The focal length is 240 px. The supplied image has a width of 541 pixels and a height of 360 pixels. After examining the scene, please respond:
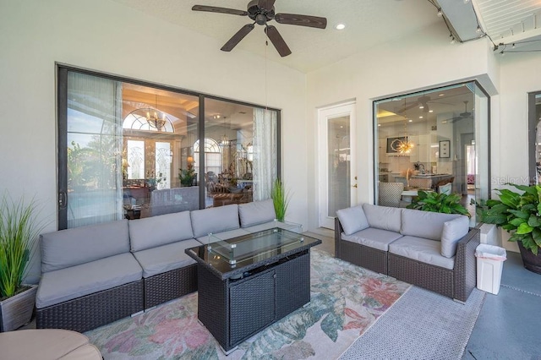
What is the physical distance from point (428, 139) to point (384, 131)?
1.17m

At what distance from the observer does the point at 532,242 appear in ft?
9.85

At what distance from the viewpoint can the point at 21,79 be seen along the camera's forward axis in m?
2.44

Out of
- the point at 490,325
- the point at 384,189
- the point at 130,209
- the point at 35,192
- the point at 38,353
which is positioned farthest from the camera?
the point at 384,189

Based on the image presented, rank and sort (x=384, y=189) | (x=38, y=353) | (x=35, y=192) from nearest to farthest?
(x=38, y=353) < (x=35, y=192) < (x=384, y=189)

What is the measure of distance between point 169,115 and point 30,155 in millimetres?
1607

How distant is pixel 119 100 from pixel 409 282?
4244 millimetres

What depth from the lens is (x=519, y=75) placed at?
149 inches

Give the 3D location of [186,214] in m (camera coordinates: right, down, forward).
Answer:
(-1.15, 0.47, 3.32)

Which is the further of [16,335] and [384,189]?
[384,189]

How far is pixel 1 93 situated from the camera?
2350 millimetres

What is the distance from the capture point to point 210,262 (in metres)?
2.02

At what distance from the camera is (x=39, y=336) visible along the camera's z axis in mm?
1424

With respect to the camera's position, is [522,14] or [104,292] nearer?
[104,292]

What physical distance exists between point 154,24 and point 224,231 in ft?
9.76

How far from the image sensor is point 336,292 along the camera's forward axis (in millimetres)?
2736

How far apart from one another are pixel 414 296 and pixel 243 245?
77.5 inches

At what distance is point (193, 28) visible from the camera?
11.5 feet

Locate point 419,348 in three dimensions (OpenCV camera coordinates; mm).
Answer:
(1169, 1321, 1899)

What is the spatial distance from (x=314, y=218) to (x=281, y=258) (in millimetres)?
3169

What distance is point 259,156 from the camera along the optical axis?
466cm

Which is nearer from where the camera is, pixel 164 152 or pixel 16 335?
pixel 16 335

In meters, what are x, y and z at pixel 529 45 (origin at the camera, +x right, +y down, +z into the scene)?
(3.76, -1.96, 3.52)
